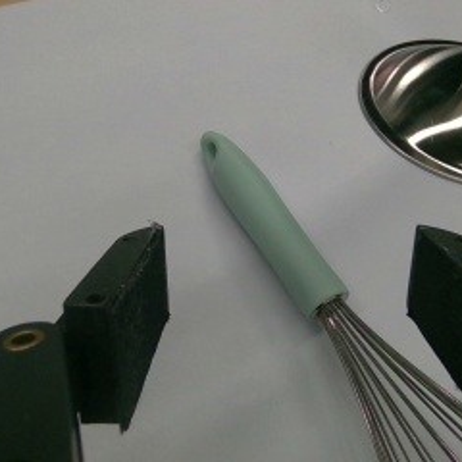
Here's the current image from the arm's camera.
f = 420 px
How wide should I open the fingers to get around the mint-green handle at [272, 230]?
24 millimeters
